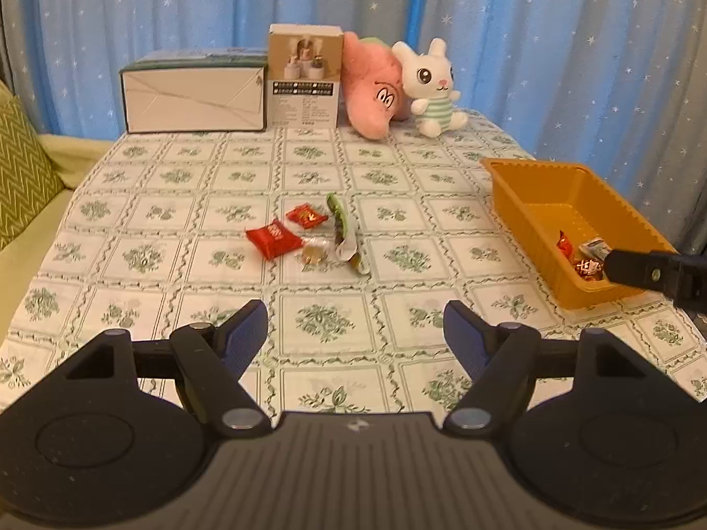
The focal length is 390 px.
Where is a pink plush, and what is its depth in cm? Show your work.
Position in the image: (371, 72)
Edge pixels: (342, 89), (401, 78)
Size in pixels = √((401 − 342)² + (89 − 78)²) = 60 px
Real size ≈ 11.4 cm
Distance = focal length × real size / size in pixels = 390 × 11.4 / 60 = 74.1 cm
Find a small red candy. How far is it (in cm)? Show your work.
Position in the image: (272, 239)
Edge pixels: (268, 225), (281, 254)
Size in pixels = √((281 − 268)² + (254 − 225)²) = 32 px
Real size ≈ 3.4 cm
Distance = focal length × real size / size in pixels = 390 × 3.4 / 32 = 41.4 cm
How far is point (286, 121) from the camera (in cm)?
69.9
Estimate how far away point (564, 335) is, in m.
0.350
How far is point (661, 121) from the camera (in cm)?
90.6
